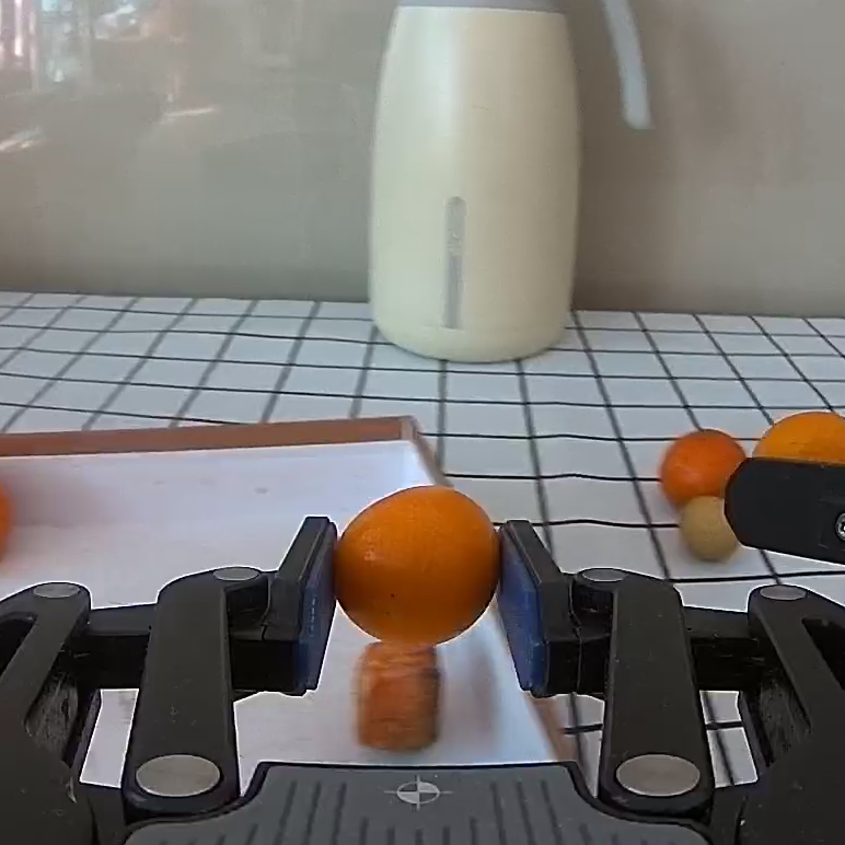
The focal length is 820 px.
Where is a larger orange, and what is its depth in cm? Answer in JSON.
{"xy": [416, 567], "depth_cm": 13.3}
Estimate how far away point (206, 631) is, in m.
0.085
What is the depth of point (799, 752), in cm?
6.0
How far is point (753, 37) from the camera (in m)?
0.551
